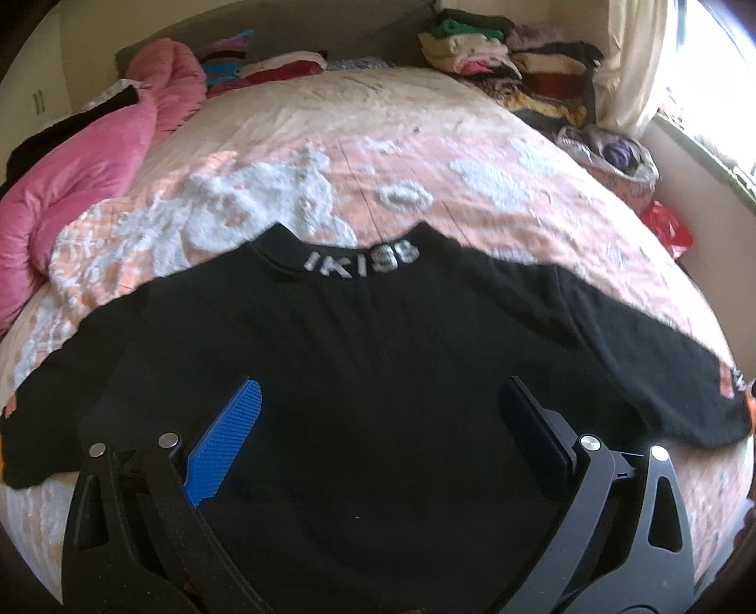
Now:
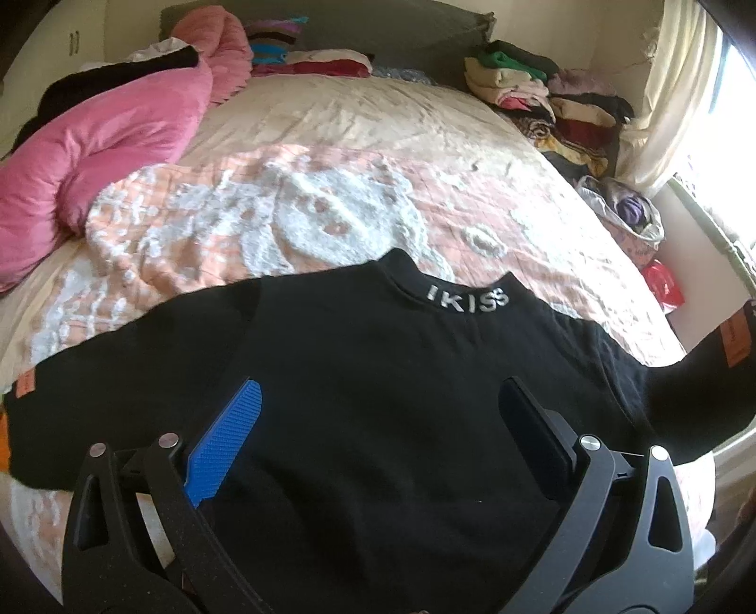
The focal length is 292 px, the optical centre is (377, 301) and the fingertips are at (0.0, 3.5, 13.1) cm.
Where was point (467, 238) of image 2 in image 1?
[380, 198]
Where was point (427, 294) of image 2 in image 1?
[304, 263]
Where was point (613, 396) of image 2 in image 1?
[593, 358]
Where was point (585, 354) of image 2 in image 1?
[543, 308]
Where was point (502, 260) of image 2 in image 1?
[425, 212]
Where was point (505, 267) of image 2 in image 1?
[428, 218]
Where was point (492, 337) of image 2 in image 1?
[389, 302]
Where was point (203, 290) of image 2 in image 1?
[113, 300]
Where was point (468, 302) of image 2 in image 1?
[356, 263]
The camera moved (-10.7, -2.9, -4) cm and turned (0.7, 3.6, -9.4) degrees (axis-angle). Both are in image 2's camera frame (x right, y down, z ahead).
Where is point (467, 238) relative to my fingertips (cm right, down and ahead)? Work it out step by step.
Same point in image 1: (380, 198)
Lens distortion: small
With the camera's turn undone = (380, 198) rotated by (-0.7, -3.6, 9.4) degrees = (378, 202)
Parallax in x = 378 − 467 = -89 px
Pixels from centre = 378 − 377 = 1 px
Depth = (focal length × move right − pixels from centre × move ahead) / parallax = (292 × (-10.7) − 1 × (-4)) / (-89) = (-3124.4 − (-4)) / (-89) = -3120.4 / (-89) = 35.1 cm
Right of the camera ≈ 11.3 cm
Down from the camera ≈ -7.9 cm
From the fingertips = (right, down, depth) − fingertips = (11.3, -7.9, 35.1) − (0.0, 3.5, 13.1) = (11.3, -11.4, 22.0) cm
Between the fingers? no
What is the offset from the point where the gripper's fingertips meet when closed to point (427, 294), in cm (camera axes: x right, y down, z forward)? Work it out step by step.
Same point in image 1: (304, 263)
Lens distortion: small
With the camera's turn undone = (304, 263) rotated by (-0.7, -3.6, 9.4) degrees = (291, 253)
Parallax in x = 291 − 427 = -136 px
Pixels from centre = 291 − 377 = -86 px
Depth = (focal length × move right − pixels from centre × move ahead) / parallax = (292 × (-10.7) − (-86) × (-4)) / (-136) = (-3124.4 − 344) / (-136) = -3468.4 / (-136) = 25.5 cm
Right of the camera = (x − centre x) × depth / focal length = (427 − 377) × 25.5 / 292 = 4.4 cm
Down from the camera = (y − centre y) × depth / focal length = (294 − 301) × 25.5 / 292 = -0.6 cm
From the fingertips = (right, down, depth) − fingertips = (4.4, -0.6, 25.5) − (0.0, 3.5, 13.1) = (4.4, -4.1, 12.4) cm
Between the fingers? no
